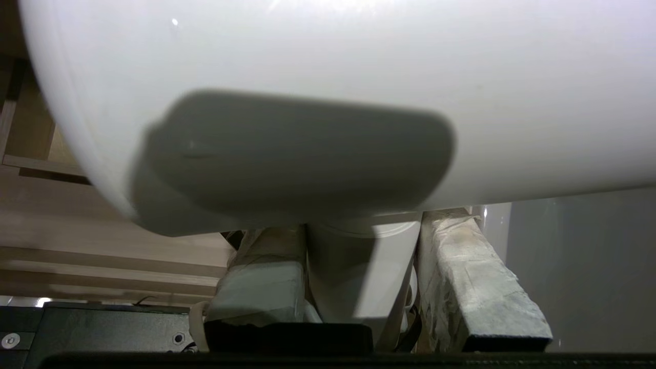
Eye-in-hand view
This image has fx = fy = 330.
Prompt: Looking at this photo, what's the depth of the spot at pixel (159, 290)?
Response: I'd estimate 61.7 centimetres.

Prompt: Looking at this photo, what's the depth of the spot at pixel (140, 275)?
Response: I'd estimate 65.1 centimetres.

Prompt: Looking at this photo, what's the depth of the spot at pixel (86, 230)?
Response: I'd estimate 67.8 centimetres.

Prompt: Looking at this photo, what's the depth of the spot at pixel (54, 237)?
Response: I'd estimate 66.1 centimetres.

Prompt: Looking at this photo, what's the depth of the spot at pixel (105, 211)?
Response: I'd estimate 68.3 centimetres.

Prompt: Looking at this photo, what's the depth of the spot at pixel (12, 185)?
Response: I'd estimate 63.5 centimetres.

